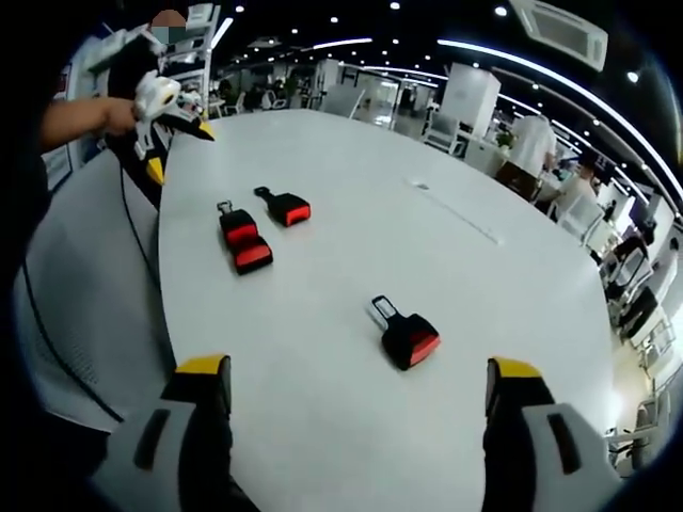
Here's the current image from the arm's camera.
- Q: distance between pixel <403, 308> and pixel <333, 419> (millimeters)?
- Approx. 155 millimeters
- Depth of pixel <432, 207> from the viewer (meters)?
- Approx. 0.483 meters
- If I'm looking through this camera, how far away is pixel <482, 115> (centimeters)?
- Approx. 363.0 centimeters
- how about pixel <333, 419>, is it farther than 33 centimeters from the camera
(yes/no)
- No
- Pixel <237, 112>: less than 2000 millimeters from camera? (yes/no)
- No
